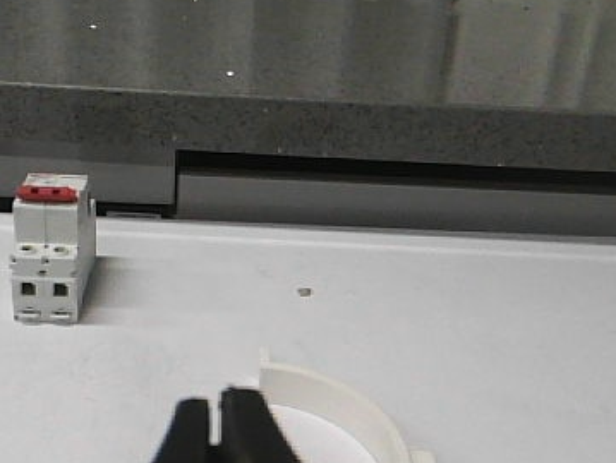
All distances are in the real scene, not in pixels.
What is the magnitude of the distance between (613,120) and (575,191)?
0.216ft

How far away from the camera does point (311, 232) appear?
0.590m

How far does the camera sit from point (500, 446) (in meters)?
0.410

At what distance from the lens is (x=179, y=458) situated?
92 millimetres

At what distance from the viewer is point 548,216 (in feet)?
2.020

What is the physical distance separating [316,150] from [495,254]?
14.0cm

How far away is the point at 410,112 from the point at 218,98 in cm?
12.2

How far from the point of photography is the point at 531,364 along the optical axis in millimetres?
474

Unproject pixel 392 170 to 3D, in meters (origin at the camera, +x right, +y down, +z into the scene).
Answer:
(0.058, -0.043, 0.603)

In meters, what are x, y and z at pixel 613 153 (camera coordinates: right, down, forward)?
(0.194, -0.050, 0.571)

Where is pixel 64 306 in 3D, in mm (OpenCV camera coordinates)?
(-133, 41, 452)

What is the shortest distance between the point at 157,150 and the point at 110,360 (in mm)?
180

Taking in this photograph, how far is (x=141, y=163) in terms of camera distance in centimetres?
57.0

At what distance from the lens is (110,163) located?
56.8cm

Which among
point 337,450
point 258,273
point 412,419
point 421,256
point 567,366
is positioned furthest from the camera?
point 421,256

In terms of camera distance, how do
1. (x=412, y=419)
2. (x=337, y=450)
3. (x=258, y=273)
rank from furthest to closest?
(x=258, y=273) > (x=412, y=419) > (x=337, y=450)

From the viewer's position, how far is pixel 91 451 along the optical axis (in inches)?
14.68

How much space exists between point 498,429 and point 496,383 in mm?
38

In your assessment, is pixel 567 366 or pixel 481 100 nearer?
pixel 567 366

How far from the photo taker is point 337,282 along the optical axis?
53.1 cm

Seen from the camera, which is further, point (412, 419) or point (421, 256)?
point (421, 256)

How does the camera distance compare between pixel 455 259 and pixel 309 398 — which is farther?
pixel 455 259

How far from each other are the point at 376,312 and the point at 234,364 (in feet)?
0.335
